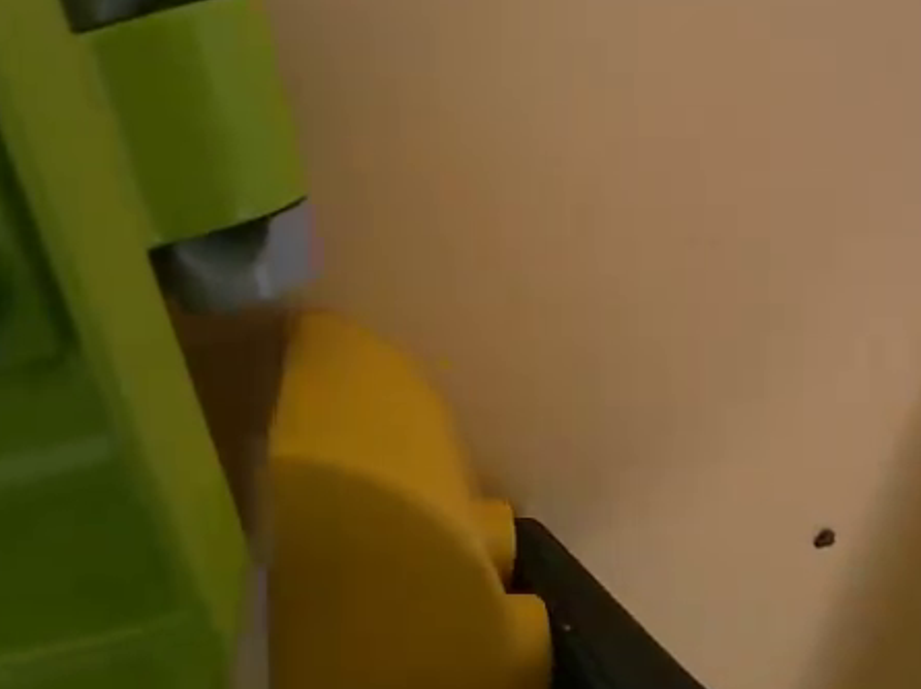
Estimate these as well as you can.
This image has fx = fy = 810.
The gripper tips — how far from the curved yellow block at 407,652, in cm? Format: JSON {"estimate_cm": 2.6}
